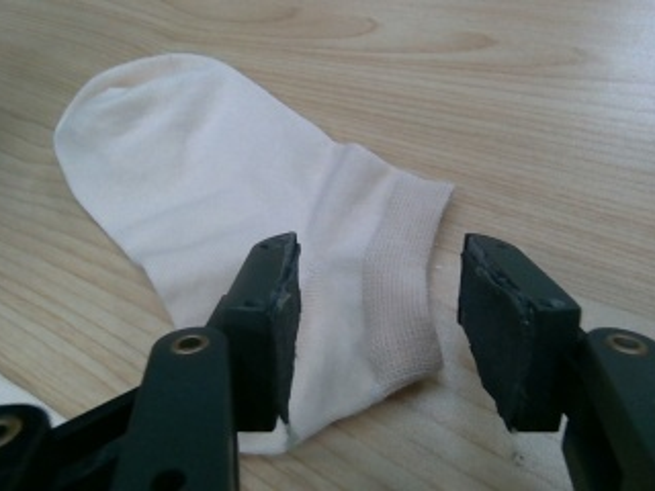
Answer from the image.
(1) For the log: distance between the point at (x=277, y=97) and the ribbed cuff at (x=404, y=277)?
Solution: about 10.6 cm
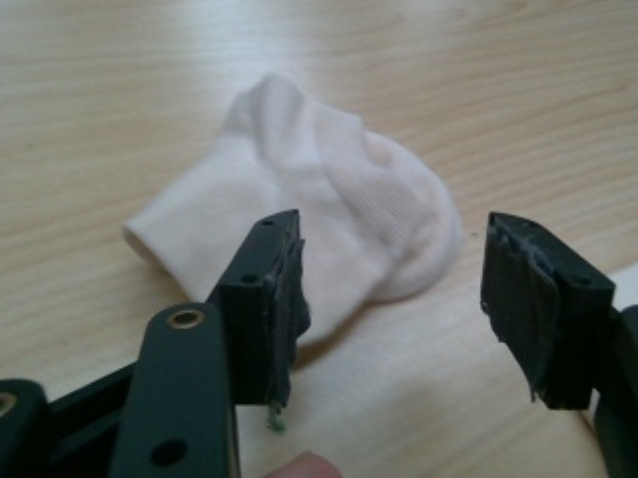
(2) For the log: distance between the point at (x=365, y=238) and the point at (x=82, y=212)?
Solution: about 9.7 cm
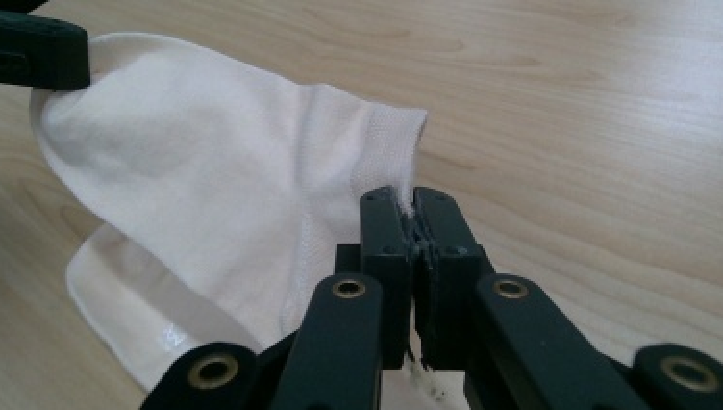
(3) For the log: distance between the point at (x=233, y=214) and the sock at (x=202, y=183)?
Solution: about 1.9 cm
